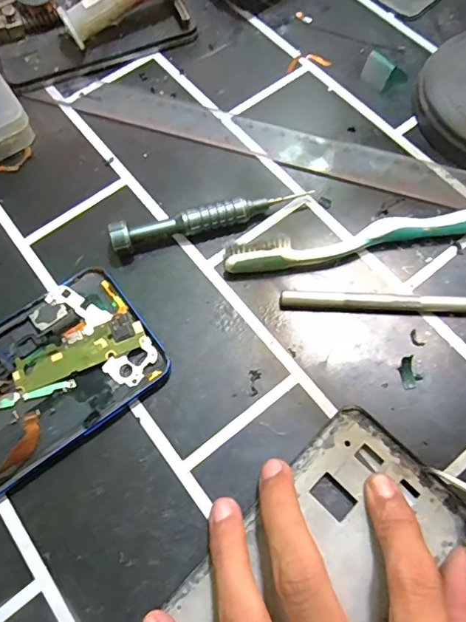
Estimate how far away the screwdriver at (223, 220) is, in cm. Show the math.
Edges: (108, 233), (312, 194)
Actual size across the view ~ 11.2 cm
Apparent size = sqrt((312 - 108)**2 + (233 - 194)**2) = 208 px
Focal length ~ 480 px
Depth = focal length * actual size / apparent size = 480 * 11.2 / 208 = 25.8 cm
